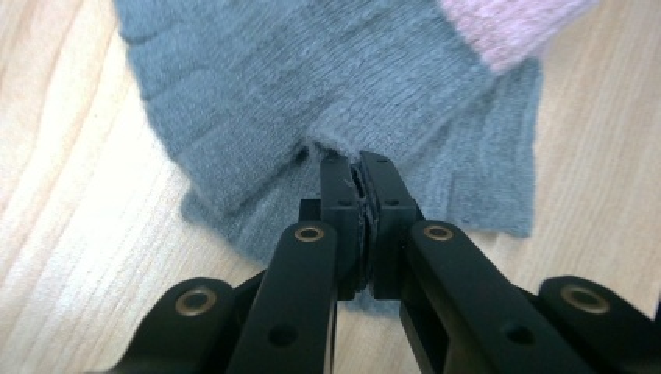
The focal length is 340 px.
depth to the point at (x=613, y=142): 5.4 in.
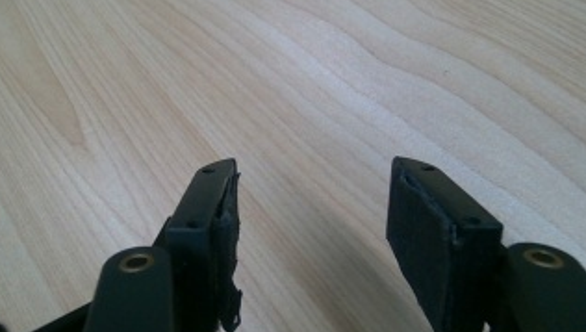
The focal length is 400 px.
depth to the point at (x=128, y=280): 2.4 in.
